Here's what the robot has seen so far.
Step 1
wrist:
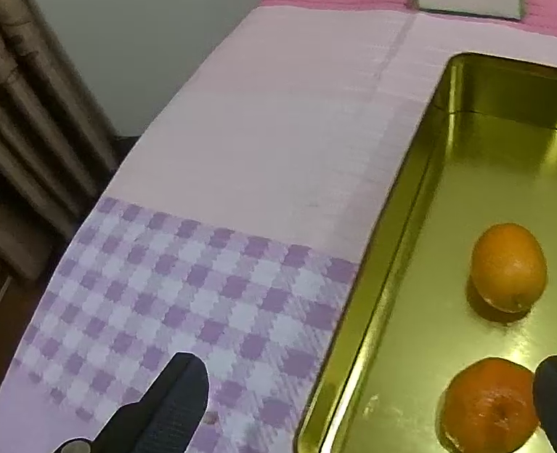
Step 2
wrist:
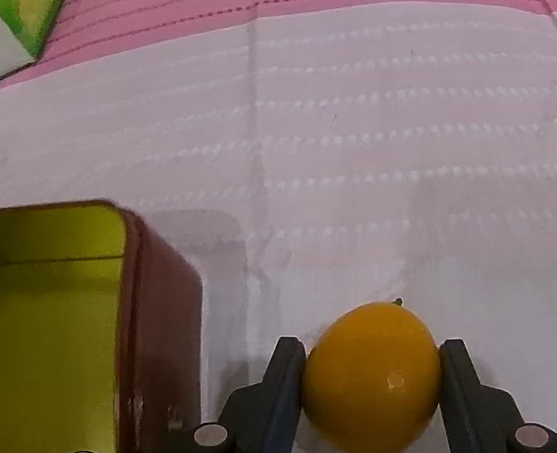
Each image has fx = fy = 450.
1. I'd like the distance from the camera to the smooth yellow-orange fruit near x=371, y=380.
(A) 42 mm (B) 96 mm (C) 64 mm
(B) 96 mm
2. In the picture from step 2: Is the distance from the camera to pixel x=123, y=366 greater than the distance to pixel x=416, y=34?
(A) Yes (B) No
(B) No
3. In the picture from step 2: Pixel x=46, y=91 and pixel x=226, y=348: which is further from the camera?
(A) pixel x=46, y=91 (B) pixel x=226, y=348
(A) pixel x=46, y=91
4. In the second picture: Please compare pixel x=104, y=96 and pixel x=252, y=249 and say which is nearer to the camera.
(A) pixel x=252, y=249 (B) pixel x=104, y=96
(A) pixel x=252, y=249
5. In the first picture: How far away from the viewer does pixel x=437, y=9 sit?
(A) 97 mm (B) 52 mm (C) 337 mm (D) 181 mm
(C) 337 mm
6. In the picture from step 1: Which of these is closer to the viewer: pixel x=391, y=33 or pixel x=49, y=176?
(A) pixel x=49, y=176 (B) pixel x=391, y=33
(B) pixel x=391, y=33
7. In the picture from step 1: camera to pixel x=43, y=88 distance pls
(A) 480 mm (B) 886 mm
(B) 886 mm
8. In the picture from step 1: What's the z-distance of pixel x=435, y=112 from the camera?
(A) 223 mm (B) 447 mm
(A) 223 mm
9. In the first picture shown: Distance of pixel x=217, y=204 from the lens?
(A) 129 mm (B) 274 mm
(B) 274 mm
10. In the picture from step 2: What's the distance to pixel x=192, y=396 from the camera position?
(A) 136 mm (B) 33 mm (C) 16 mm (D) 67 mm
(A) 136 mm
